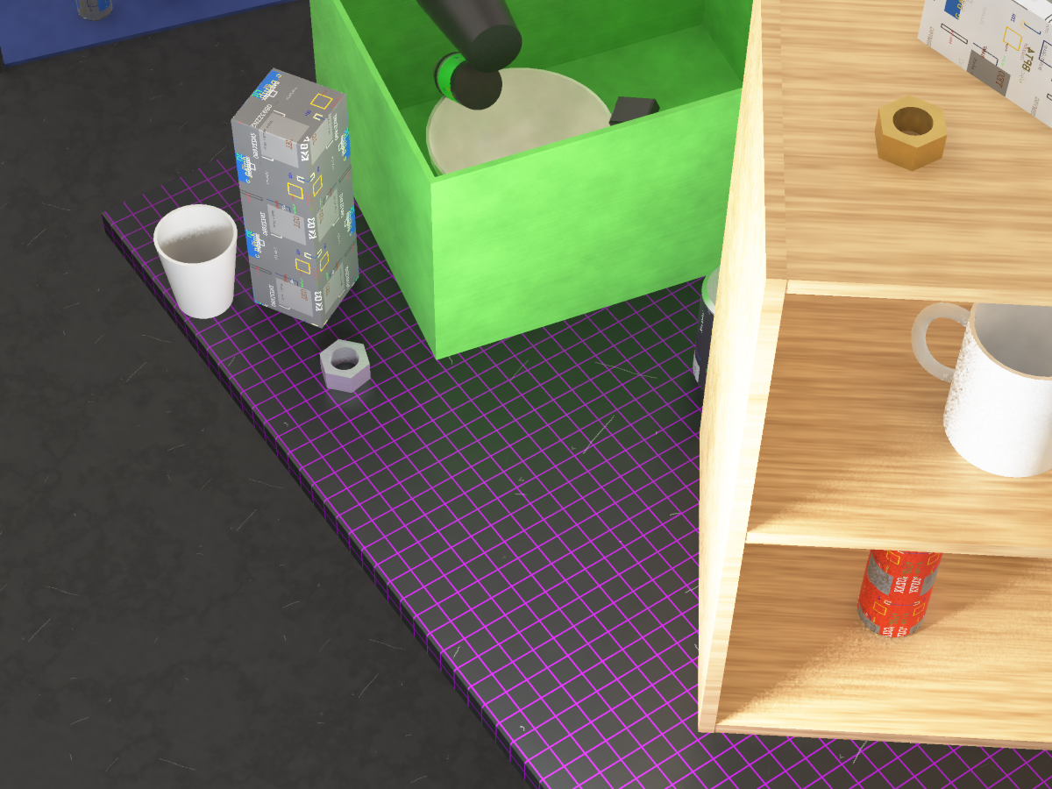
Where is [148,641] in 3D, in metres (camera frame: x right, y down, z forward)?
(-0.467, 0.305, 2.732)

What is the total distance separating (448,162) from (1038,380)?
744 millimetres

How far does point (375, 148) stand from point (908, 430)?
0.577m

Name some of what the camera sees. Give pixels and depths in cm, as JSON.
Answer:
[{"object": "bottle", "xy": [466, 82], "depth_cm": 190.6}, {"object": "cup", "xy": [198, 258], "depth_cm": 194.3}]

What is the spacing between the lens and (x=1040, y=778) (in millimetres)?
1665

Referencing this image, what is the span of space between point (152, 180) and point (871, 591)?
1.783 metres

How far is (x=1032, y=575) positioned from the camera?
176.4 centimetres

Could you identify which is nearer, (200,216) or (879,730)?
(879,730)

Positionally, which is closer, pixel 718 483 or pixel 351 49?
pixel 718 483

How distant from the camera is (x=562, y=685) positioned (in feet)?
5.610

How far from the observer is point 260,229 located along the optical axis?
1859mm

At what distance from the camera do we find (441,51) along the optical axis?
80.86 inches

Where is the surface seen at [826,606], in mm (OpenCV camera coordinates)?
(237, 167, 1743)

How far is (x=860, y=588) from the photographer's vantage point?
1.754 metres

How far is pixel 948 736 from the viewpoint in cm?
167.3

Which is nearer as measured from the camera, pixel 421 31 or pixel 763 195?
pixel 763 195

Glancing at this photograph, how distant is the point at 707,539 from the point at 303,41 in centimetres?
188.7

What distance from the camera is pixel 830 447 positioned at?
1519 millimetres
